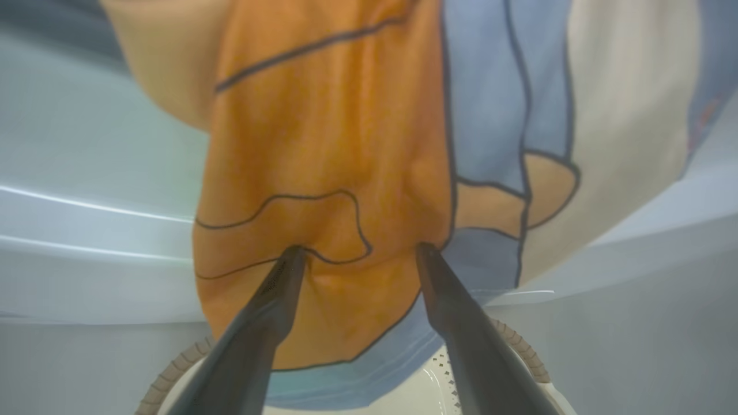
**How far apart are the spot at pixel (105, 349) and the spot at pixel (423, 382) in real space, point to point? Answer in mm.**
337

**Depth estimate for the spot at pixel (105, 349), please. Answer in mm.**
275

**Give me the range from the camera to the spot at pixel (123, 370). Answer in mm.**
270

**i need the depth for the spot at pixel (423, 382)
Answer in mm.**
312

